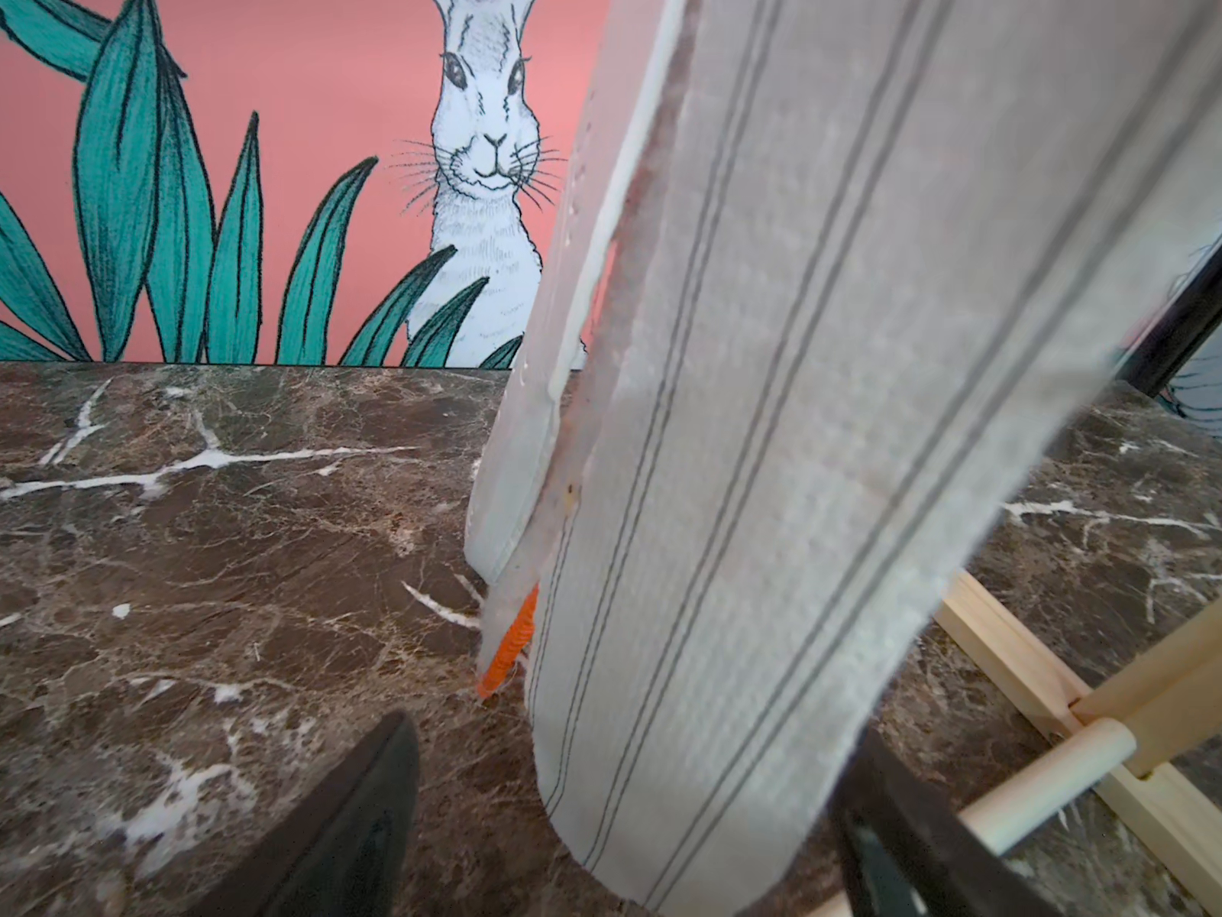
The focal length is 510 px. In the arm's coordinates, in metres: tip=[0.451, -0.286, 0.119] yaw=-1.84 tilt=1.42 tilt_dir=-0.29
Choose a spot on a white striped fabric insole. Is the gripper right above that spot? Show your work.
White striped fabric insole: at (806, 396)
Where the gripper would land: (559, 914)
Offset right in the picture ≈ 0.010 m
Offset up in the picture ≈ 0.001 m
Picture right, in the arm's axes = (cos(yaw), sin(yaw)) = (cos(-1.84), sin(-1.84)) = (-0.266, -0.964)
Picture up, in the arm's axes = (-sin(yaw), cos(yaw)) = (0.964, -0.266)
Move = offset right × picture right + offset up × picture up = 0.010 × (-0.266, -0.964) + 0.001 × (0.964, -0.266) = (-0.002, -0.010) m
New position = tip + move = (0.451, -0.286) + (-0.002, -0.010) = (0.449, -0.296) m
Length of the move = √((-0.002)² + (-0.010)²) = 0.010 m
Lined up (within 0.02 m)? 0.010 < 0.02, so yes
